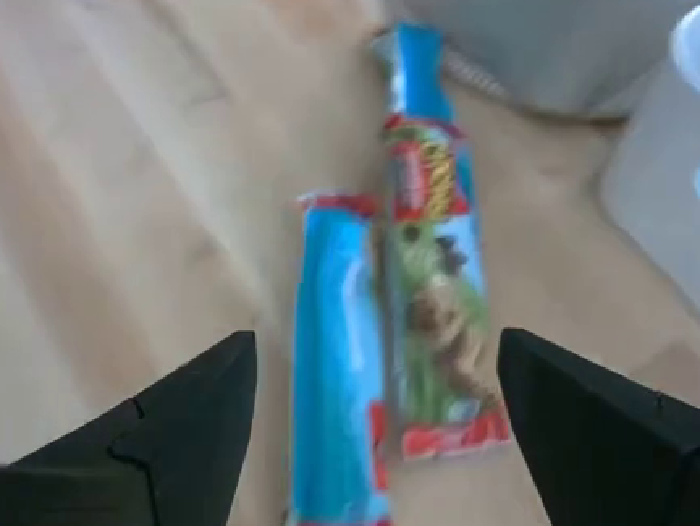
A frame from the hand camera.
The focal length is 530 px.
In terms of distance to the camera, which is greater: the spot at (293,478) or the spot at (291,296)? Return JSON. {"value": "spot at (291,296)"}
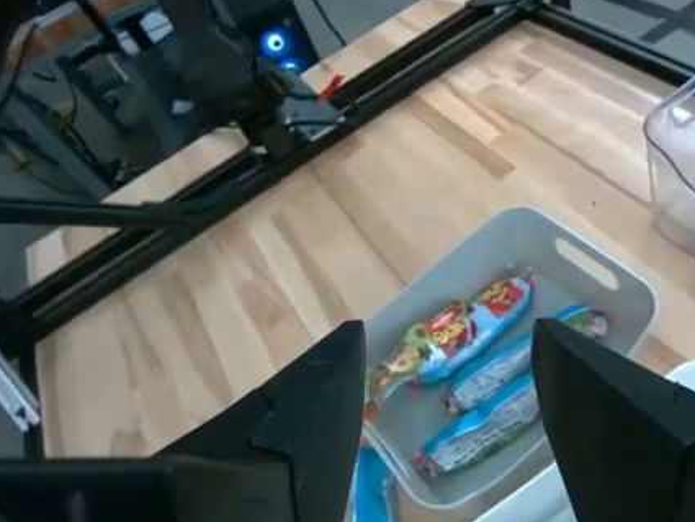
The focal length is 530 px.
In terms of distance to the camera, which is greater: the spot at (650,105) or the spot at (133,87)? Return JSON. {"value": "spot at (133,87)"}
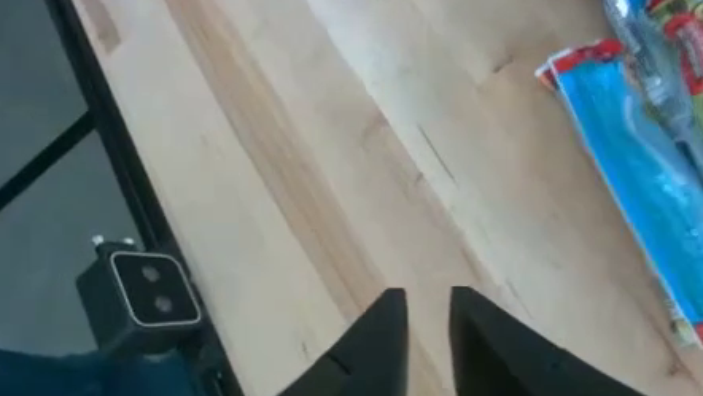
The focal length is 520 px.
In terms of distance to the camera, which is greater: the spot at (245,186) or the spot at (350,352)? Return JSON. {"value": "spot at (245,186)"}
